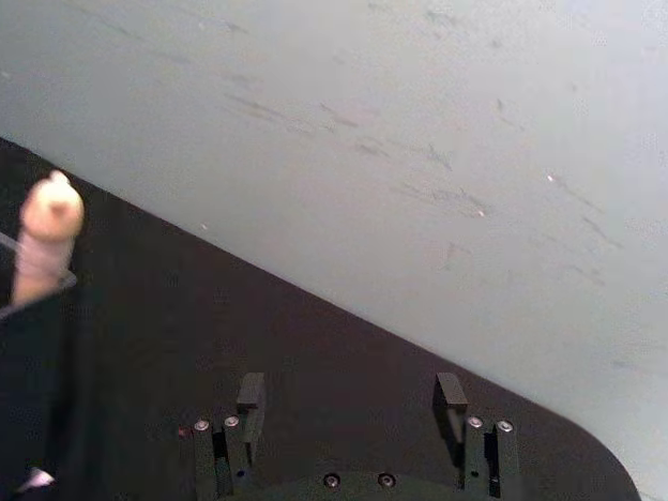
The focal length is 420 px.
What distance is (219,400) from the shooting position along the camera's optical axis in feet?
0.967

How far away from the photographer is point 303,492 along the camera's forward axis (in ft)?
0.318

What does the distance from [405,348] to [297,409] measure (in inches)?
6.06

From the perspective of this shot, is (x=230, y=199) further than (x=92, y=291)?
Yes

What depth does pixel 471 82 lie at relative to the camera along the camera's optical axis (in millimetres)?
349

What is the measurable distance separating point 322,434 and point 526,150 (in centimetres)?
28.1

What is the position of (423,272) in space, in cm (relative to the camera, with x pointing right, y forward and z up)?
(8.9, 41.9, -2.2)

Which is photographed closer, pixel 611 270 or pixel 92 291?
pixel 92 291

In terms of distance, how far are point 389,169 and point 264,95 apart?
0.139m

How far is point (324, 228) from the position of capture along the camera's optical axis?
433 millimetres

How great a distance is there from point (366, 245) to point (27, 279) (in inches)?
12.26

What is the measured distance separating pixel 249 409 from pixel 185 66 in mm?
381

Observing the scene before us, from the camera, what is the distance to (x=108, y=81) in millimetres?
447

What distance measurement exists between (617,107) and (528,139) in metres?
0.066

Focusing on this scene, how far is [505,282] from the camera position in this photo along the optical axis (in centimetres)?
39.9

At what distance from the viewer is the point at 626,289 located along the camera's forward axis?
0.371 metres

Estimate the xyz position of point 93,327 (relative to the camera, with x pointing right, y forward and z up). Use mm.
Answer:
(-179, 310, -57)

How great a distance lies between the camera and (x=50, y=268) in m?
0.151

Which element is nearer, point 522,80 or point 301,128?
point 522,80

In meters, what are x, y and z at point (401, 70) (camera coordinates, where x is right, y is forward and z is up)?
(0.058, 0.361, 0.155)

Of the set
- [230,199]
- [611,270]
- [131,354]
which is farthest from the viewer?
[230,199]

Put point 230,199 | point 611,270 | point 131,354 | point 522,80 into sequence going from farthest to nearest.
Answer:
point 230,199, point 611,270, point 522,80, point 131,354

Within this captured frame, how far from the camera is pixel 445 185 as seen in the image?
0.384 meters
